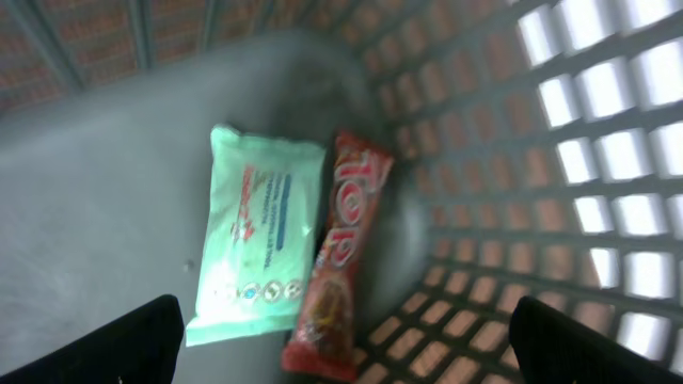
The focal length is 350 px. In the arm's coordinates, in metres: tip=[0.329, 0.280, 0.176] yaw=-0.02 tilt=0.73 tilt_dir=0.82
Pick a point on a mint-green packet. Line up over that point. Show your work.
Mint-green packet: at (259, 243)
Spot straight below the gripper: (229, 258)
Offset right in the picture ≈ 0.019 m
Offset up in the picture ≈ 0.008 m
Picture right, in the arm's axes = (cos(yaw), sin(yaw)) = (cos(-0.02), sin(-0.02)) = (1.000, -0.020)
Picture up, in the arm's axes = (-sin(yaw), cos(yaw)) = (0.020, 1.000)
Move = offset right × picture right + offset up × picture up = 0.019 × (1.000, -0.020) + 0.008 × (0.020, 1.000) = (0.019, 0.008) m
Target = tip + move = (0.329, 0.280) + (0.019, 0.008) = (0.348, 0.288) m
Length of the move = √(0.019² + 0.008²) = 0.021 m
Lined up to begin with (within 0.02 m)? 0.021 ≥ 0.02, so no
